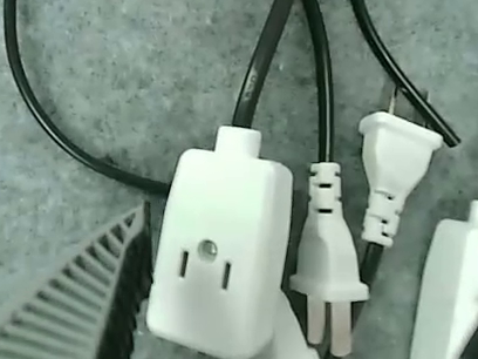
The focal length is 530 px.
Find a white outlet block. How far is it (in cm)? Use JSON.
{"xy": [219, 253], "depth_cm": 12.0}
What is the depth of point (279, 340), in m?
0.134
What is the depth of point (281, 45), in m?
0.159
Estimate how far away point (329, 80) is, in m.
0.156
